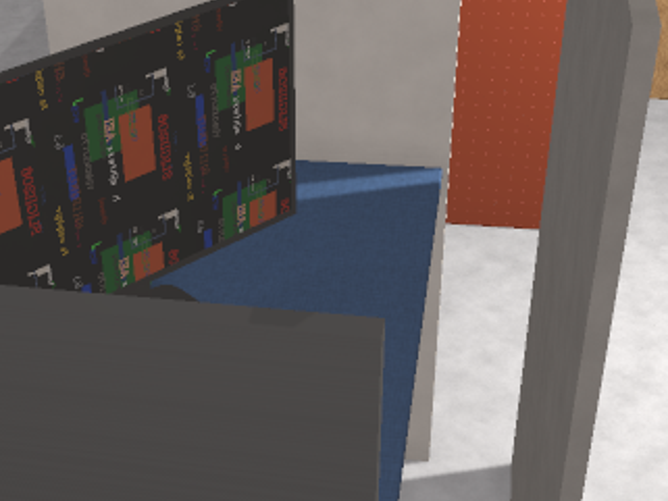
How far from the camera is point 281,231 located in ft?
5.64

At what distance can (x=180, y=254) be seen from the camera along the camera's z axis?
1462 mm

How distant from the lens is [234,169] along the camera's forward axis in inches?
57.91

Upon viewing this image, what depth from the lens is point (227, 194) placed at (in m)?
1.48

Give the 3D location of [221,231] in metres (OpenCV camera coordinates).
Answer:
(-0.143, -0.024, 1.499)

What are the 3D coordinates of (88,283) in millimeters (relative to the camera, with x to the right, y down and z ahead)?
(-290, 39, 1373)

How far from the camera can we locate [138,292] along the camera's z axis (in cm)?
145.1

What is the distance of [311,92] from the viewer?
6.048ft

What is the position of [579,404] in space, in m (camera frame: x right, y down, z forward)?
(0.219, 0.140, 1.108)

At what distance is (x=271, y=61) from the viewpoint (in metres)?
1.44

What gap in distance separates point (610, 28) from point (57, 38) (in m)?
1.03

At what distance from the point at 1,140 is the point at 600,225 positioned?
604 millimetres

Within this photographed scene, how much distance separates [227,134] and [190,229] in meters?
0.13

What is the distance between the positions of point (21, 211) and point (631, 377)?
4.968 ft

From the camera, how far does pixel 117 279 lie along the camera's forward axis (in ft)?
4.61

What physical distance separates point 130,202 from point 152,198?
0.03 m

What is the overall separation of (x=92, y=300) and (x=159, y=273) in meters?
0.76

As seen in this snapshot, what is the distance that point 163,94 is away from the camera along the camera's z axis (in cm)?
134.2
